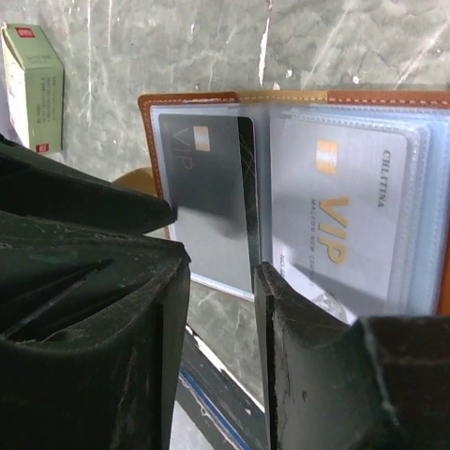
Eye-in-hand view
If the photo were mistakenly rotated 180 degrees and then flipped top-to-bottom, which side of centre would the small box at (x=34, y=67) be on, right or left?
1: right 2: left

1

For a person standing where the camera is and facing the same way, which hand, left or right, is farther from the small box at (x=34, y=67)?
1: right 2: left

1

